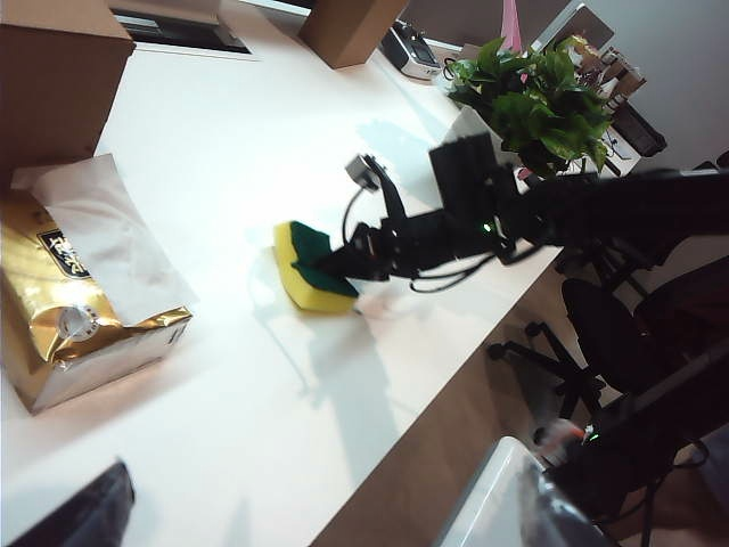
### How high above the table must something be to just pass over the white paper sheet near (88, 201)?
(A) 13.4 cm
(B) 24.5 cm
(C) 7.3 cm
(C) 7.3 cm

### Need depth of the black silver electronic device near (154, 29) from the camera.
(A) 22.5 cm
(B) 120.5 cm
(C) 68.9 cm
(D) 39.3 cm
(C) 68.9 cm

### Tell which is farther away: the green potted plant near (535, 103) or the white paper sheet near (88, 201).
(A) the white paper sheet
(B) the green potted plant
(B) the green potted plant

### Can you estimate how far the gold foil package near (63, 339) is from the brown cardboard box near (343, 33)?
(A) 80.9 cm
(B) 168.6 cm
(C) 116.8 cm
(A) 80.9 cm

